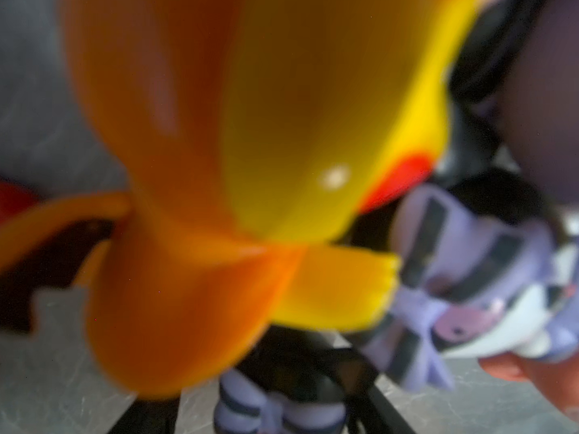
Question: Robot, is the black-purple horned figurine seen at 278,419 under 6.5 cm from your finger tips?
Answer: yes

